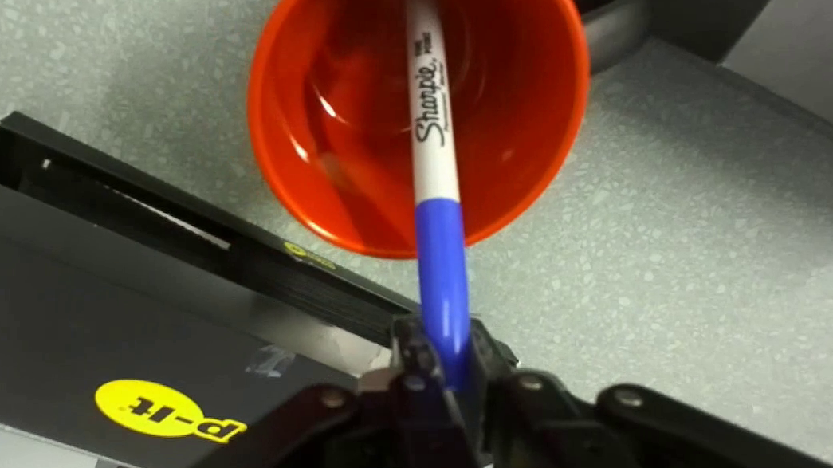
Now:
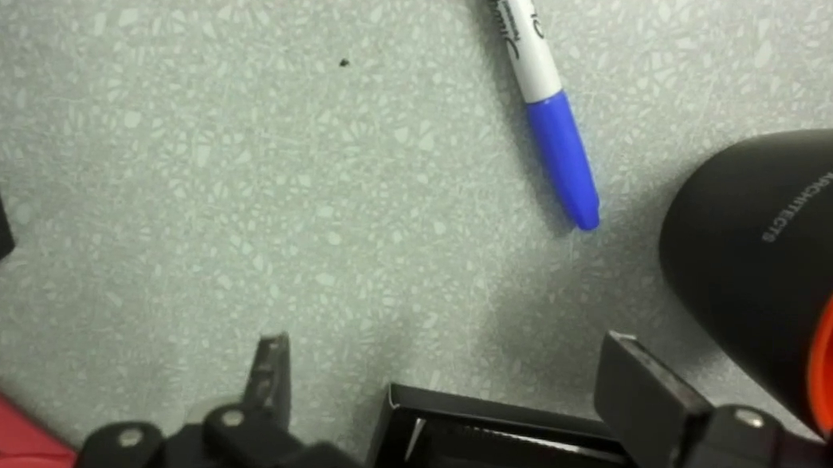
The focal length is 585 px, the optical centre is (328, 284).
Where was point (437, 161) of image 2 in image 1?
out of view
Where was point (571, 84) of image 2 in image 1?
out of view
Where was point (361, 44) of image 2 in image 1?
out of view
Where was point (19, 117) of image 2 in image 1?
out of view
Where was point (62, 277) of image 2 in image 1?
out of view
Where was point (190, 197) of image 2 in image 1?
out of view
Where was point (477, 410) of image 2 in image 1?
[95, 161]
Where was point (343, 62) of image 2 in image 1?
out of view
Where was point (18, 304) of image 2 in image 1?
out of view
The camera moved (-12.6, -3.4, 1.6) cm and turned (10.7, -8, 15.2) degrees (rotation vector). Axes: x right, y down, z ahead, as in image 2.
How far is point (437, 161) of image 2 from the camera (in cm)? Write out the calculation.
In image 1: out of view, so can't triangulate
Depth ≈ 20.8 cm
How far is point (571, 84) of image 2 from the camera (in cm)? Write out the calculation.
In image 1: out of view, so can't triangulate
Depth ≈ 19.9 cm
